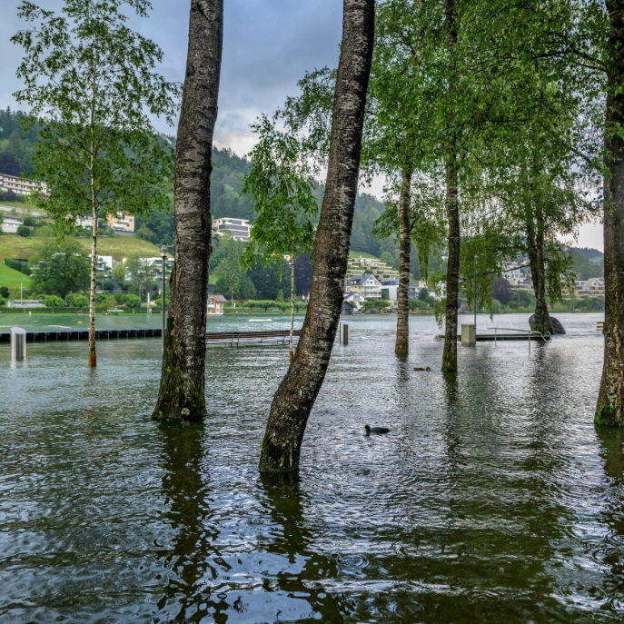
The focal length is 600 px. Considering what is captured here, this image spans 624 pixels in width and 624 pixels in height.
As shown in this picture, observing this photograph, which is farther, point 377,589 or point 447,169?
point 447,169

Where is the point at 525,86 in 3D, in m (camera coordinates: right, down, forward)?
(3.79, -4.00, 10.70)

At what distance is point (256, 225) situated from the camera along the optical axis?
2294 cm

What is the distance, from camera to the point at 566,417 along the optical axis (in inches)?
435

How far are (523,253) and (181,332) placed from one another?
32.7 m

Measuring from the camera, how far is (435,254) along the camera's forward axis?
3127 centimetres

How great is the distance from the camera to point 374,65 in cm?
2238

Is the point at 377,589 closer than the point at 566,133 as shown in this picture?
Yes

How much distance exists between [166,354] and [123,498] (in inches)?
168

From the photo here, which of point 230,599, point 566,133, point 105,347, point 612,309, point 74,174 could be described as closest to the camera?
point 230,599

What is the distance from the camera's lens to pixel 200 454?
26.6 feet

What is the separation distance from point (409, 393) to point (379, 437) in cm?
488

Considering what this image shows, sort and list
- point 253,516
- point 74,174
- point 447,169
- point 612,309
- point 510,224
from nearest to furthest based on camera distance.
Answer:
point 253,516
point 612,309
point 447,169
point 74,174
point 510,224

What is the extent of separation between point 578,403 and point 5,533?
11.1 meters

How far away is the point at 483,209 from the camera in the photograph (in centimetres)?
3650

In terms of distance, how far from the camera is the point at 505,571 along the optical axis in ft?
14.8

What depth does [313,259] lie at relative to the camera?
22.1 ft

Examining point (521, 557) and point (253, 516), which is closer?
point (521, 557)

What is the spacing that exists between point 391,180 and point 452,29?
536 inches

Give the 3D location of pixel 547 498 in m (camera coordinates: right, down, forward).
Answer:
(2.46, 1.94, 6.29)

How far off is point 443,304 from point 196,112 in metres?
24.5

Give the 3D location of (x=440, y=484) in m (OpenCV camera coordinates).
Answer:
(1.45, 1.95, 6.79)

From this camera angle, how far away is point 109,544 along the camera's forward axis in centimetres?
502
